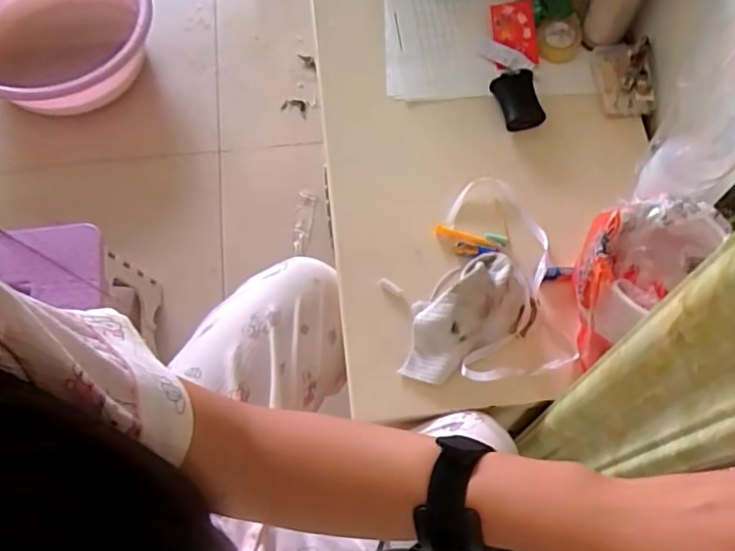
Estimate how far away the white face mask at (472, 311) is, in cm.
62.4
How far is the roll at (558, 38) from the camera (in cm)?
76.1
